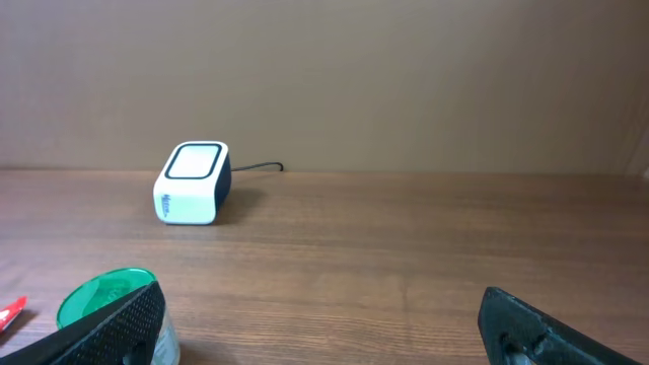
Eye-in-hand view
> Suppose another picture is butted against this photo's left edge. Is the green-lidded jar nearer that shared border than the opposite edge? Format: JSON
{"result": "yes"}
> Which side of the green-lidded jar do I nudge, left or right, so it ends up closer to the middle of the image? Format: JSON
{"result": "left"}
